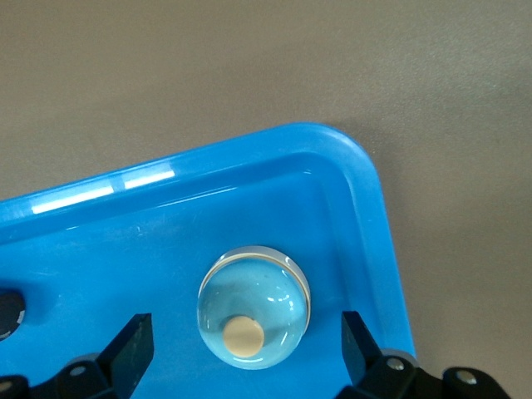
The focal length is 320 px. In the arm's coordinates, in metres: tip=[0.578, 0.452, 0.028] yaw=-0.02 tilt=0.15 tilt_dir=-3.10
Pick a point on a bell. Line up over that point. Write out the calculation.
Bell: pixel (253, 307)
Spot straight below the gripper: (246, 317)
Error right in the image ≈ 0.006 m
Error up in the image ≈ 0.009 m
Image right, in the arm's axes = (cos(yaw), sin(yaw)) = (cos(-0.02), sin(-0.02)) = (1.000, -0.020)
Image up, in the arm's axes = (-sin(yaw), cos(yaw)) = (0.020, 1.000)
Move = error right × image right + error up × image up = 0.006 × (1.000, -0.020) + 0.009 × (0.020, 1.000) = (0.006, 0.009) m
New position = tip + move = (0.578, 0.452) + (0.006, 0.009) = (0.584, 0.461) m
Distance to move = √(0.006² + 0.009²) = 0.011 m
Already lined up (within 0.02 m)? 0.011 < 0.02, so yes
